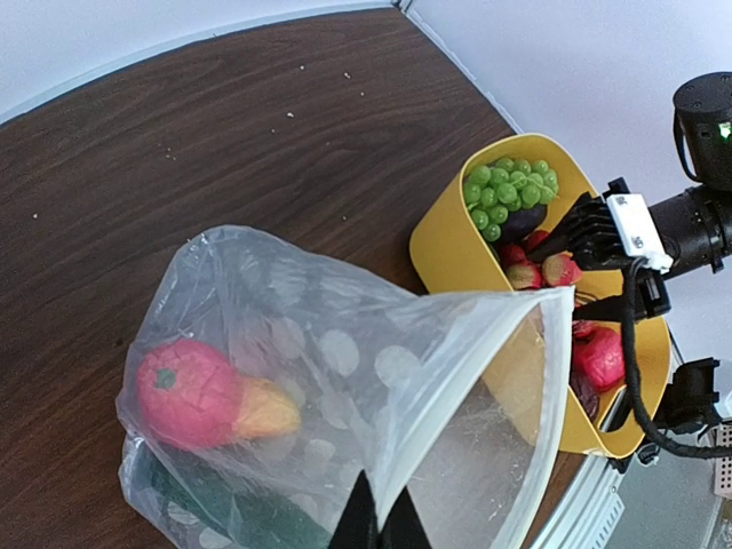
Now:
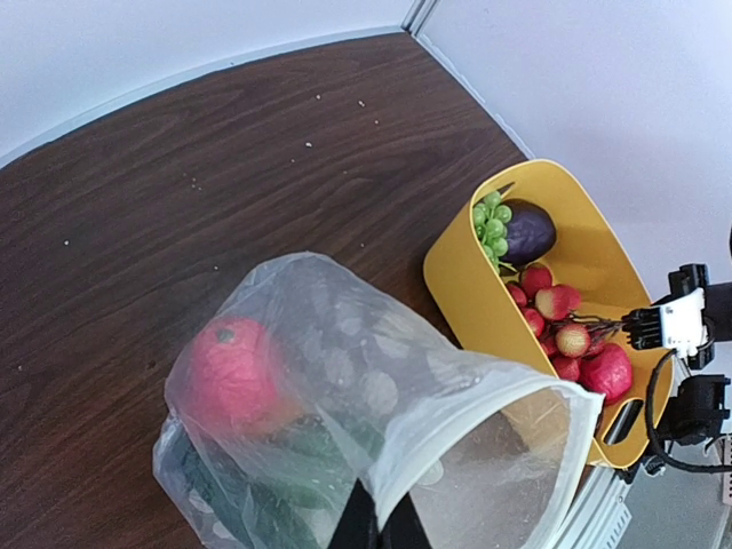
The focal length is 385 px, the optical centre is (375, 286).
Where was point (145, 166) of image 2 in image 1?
[119, 136]
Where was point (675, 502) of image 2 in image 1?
[668, 493]
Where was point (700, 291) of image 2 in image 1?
moved
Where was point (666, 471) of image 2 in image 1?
[659, 460]
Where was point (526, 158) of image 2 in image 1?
[516, 133]
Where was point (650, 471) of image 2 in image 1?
[643, 460]
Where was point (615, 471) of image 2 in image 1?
[609, 460]
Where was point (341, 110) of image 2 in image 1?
[325, 81]
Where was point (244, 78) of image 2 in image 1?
[225, 48]
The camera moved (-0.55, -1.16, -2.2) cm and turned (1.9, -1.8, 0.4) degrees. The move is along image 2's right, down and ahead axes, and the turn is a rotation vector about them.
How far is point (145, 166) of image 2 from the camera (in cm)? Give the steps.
Same point in image 1: (119, 136)
Lens distortion: too large to triangulate
Depth by eye ~ 33.3 cm
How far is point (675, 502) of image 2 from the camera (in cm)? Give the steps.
Same point in image 1: (668, 493)
Lens distortion: too large to triangulate
Depth by eye ~ 45.1 cm
